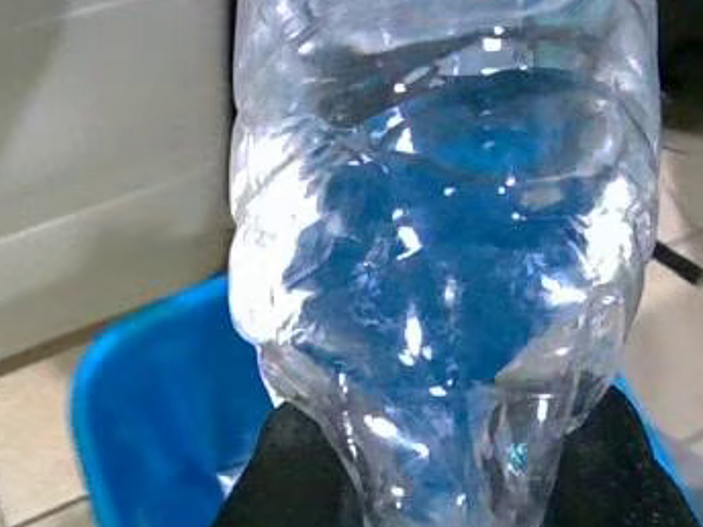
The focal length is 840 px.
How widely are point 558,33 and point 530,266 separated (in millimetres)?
30

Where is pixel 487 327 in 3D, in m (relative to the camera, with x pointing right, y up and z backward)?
(0.012, -0.006, -0.073)

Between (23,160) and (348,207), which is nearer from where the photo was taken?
(348,207)

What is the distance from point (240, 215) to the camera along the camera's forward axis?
0.300 ft

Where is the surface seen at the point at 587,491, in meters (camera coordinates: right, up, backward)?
(0.019, -0.019, -0.066)

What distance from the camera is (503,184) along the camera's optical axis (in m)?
0.081

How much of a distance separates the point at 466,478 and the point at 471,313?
1.5cm

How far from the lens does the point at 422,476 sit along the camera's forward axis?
7.2cm

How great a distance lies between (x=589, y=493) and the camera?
0.066 metres

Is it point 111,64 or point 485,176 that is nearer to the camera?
point 485,176

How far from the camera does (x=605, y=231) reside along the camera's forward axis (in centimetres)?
7.9

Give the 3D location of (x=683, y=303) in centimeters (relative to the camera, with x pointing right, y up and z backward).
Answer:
(37.3, -4.5, -92.1)

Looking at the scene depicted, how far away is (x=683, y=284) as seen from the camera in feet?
3.054

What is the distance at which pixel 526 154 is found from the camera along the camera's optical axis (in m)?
0.083

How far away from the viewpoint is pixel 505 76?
0.289 ft

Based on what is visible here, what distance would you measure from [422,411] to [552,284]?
17mm

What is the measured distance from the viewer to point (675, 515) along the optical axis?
63 mm

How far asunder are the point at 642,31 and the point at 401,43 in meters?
0.027

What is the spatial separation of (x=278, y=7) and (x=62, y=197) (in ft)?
1.479

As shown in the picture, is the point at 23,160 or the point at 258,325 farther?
the point at 23,160
